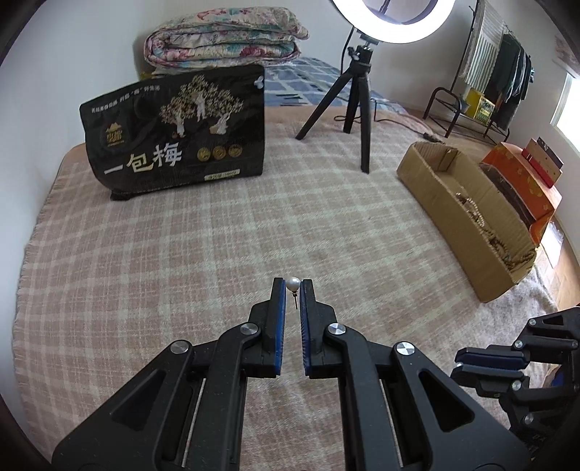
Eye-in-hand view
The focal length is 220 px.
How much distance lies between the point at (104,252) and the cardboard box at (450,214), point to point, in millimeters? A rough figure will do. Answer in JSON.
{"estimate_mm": 432}
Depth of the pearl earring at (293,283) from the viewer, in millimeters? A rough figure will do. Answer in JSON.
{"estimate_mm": 120}
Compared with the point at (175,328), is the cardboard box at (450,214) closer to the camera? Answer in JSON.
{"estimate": false}
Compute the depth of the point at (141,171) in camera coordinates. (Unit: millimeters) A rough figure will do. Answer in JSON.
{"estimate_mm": 233}
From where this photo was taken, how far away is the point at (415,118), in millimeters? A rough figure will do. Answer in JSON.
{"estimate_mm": 575}
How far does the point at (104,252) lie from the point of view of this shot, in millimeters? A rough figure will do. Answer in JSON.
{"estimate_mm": 192}
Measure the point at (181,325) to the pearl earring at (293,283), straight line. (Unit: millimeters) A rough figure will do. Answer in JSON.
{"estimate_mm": 121}
